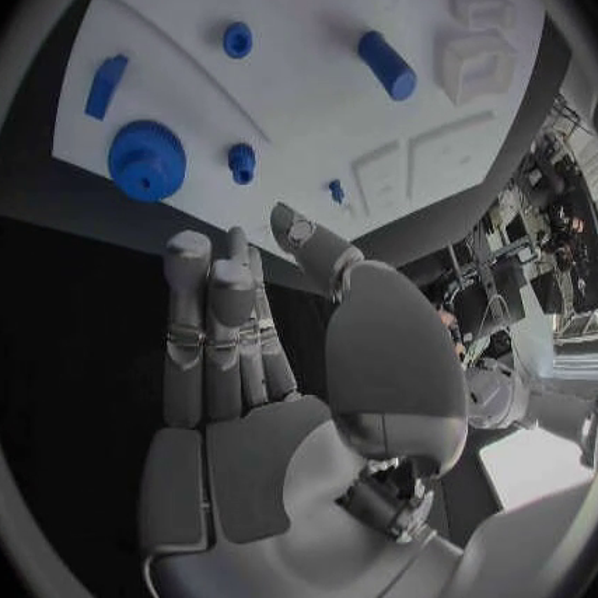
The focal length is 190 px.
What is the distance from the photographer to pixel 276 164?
0.15 metres

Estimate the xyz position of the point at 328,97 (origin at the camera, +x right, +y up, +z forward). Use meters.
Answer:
(0.021, 0.114, 0.102)

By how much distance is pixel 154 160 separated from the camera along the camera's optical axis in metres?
0.09

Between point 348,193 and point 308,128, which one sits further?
point 348,193

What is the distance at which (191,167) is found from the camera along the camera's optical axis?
0.12 m

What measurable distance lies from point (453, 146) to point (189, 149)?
0.27m

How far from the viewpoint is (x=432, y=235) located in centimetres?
43.1

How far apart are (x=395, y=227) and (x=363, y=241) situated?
71mm

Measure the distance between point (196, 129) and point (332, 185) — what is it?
139 mm

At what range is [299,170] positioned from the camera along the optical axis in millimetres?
164

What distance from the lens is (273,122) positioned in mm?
114

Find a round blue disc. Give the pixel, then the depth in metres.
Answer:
(149, 160), 0.087 metres

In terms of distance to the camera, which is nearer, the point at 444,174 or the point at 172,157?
the point at 172,157

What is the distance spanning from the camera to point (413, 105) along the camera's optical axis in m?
0.11

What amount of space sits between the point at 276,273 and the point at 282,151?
0.28 m

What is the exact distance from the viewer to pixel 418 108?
109 mm

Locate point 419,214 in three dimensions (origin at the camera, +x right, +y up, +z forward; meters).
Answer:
(0.234, 0.129, 0.307)

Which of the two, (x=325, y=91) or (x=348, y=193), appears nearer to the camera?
(x=325, y=91)
